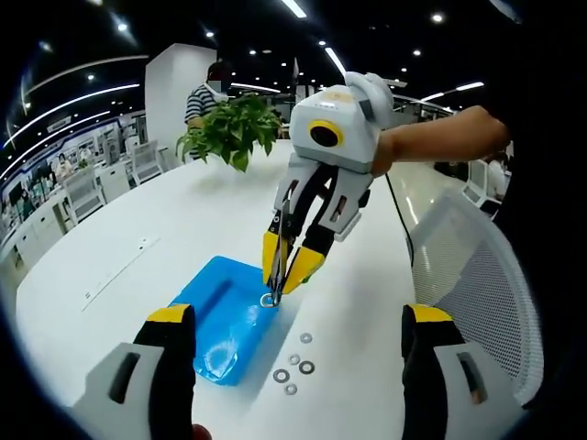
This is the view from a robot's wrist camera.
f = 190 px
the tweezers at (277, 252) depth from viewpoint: 17 centimeters
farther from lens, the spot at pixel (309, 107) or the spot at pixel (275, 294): the spot at pixel (275, 294)
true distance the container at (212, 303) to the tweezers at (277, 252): 18 centimeters
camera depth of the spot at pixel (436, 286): 28 centimeters
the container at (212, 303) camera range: 26 centimeters
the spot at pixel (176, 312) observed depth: 8 centimeters
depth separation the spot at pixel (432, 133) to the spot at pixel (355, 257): 17 centimeters
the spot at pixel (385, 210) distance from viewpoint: 54 centimeters
